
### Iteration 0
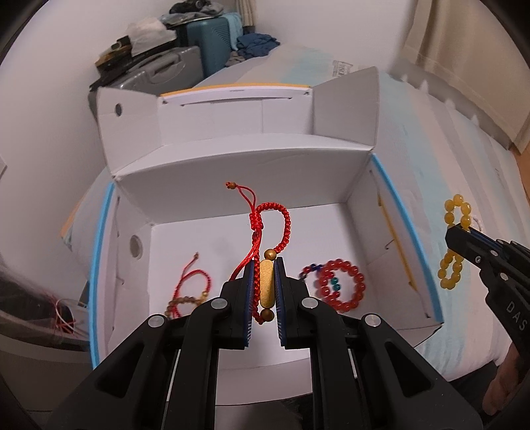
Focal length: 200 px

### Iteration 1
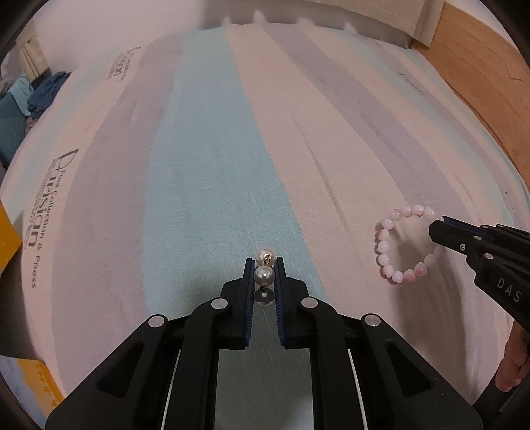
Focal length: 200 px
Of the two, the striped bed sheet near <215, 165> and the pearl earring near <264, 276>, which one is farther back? The striped bed sheet
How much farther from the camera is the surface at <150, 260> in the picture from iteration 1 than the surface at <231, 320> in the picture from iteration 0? 89 millimetres
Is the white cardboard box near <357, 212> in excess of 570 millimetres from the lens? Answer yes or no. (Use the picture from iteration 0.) No
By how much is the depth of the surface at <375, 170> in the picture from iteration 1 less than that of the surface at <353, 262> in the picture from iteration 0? 50 millimetres
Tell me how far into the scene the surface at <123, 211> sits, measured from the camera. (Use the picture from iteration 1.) About 183 millimetres
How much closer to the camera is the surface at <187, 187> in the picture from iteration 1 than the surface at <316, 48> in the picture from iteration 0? 631 millimetres
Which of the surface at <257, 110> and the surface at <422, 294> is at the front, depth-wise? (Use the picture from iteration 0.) The surface at <422, 294>
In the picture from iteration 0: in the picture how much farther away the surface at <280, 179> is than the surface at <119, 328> About 101 millimetres
